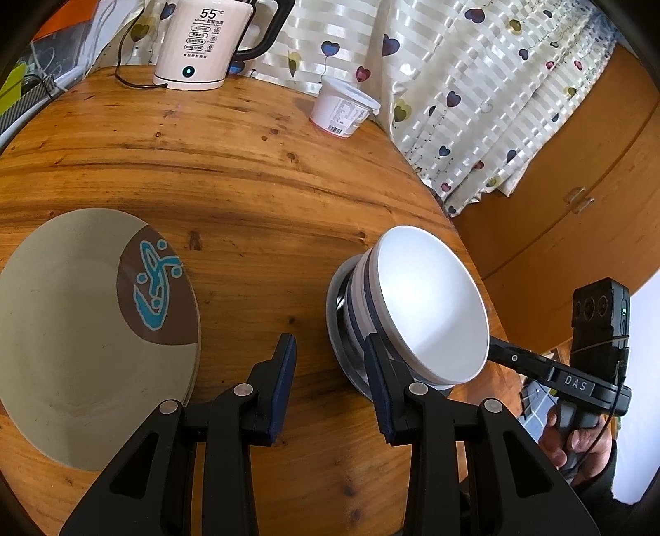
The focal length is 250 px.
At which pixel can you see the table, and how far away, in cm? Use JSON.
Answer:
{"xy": [256, 172], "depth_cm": 25.2}

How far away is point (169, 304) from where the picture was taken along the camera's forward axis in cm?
11.5

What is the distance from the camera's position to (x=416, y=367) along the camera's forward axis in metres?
0.116

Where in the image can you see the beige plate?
(62, 330)

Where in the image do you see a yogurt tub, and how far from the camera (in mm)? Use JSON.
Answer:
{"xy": [344, 109], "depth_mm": 362}

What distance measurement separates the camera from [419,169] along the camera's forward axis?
920 mm

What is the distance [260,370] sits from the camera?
0.091 m

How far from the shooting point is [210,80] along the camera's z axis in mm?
306

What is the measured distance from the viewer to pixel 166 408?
6.2cm

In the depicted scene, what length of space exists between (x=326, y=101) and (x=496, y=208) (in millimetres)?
887

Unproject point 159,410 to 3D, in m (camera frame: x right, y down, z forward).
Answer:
(-0.055, 0.044, 0.061)

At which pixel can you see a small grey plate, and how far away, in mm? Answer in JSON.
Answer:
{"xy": [335, 330], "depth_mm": 147}

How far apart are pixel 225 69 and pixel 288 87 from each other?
218 mm

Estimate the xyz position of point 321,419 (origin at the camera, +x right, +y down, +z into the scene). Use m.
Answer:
(-0.004, 0.097, 0.152)

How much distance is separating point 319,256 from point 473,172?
936 millimetres

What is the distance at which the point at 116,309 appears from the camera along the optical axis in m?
0.102

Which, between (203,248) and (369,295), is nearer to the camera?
(369,295)

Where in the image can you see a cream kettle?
(201, 42)

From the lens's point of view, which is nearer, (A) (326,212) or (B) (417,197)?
(A) (326,212)

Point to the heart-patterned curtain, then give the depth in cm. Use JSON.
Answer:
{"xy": [474, 83], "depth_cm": 56.6}

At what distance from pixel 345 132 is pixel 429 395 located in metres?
0.452

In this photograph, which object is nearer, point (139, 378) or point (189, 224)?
point (139, 378)

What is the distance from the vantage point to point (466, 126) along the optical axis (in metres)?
0.720
